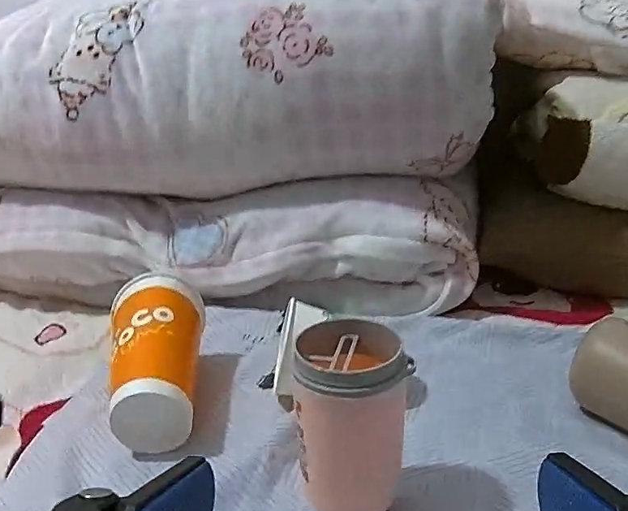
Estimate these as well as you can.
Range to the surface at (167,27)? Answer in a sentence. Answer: The camera sees the surface at (167,27) at a depth of 563 mm.
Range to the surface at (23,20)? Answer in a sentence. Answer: The camera sees the surface at (23,20) at a depth of 633 mm.
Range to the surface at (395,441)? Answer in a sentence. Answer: The camera sees the surface at (395,441) at a depth of 320 mm.
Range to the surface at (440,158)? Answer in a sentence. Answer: The camera sees the surface at (440,158) at a depth of 578 mm.
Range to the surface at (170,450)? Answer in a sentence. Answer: The camera sees the surface at (170,450) at a depth of 412 mm.
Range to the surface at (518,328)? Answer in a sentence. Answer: The camera sees the surface at (518,328) at a depth of 535 mm.
